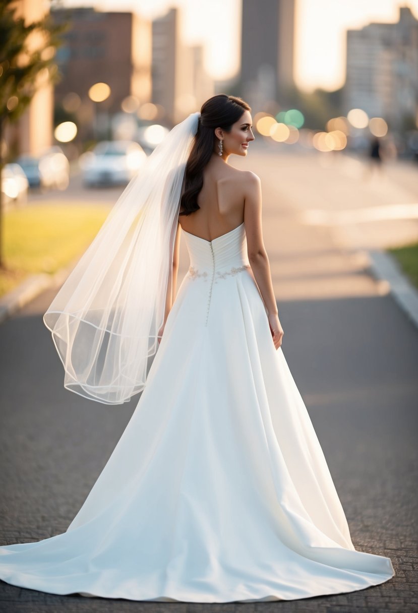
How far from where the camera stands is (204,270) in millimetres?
4320

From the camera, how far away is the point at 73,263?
611 inches

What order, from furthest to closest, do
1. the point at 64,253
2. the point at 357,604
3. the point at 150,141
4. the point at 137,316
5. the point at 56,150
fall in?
the point at 150,141, the point at 56,150, the point at 64,253, the point at 137,316, the point at 357,604

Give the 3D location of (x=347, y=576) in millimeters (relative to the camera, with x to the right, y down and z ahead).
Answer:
(623, 1214, 3889)

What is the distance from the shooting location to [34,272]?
14195mm

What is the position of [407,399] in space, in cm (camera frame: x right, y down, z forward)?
(172, 81, 753)

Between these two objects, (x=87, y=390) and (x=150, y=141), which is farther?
(x=150, y=141)

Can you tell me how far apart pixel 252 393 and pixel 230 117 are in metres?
1.32

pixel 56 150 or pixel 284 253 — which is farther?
pixel 56 150

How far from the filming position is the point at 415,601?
3752 mm

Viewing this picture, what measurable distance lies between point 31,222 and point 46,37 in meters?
8.91

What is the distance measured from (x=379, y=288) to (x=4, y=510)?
367 inches

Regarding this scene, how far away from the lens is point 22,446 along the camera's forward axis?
6.23 m

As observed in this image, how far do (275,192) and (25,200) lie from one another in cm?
907

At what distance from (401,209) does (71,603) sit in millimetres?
23064

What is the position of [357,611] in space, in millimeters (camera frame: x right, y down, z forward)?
(621, 1277, 3623)

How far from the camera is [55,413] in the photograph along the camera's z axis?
281 inches

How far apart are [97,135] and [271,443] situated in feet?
253

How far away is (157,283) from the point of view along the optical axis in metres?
4.52

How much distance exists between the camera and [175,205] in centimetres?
427

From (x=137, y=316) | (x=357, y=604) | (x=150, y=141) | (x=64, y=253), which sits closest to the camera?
(x=357, y=604)

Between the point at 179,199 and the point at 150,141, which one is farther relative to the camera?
the point at 150,141

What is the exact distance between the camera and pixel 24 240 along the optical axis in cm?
1814
